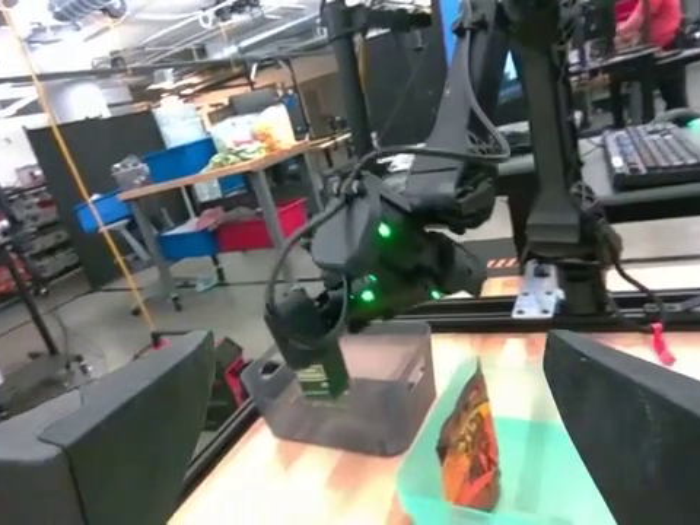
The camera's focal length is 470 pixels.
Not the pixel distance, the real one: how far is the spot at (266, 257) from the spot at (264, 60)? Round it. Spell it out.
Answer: two hundred forty-one centimetres
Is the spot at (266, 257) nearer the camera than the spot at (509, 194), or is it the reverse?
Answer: the spot at (509, 194)
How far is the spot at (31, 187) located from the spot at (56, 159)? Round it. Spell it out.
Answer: eighty-four centimetres
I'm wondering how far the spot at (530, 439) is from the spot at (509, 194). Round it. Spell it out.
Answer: sixty-one centimetres
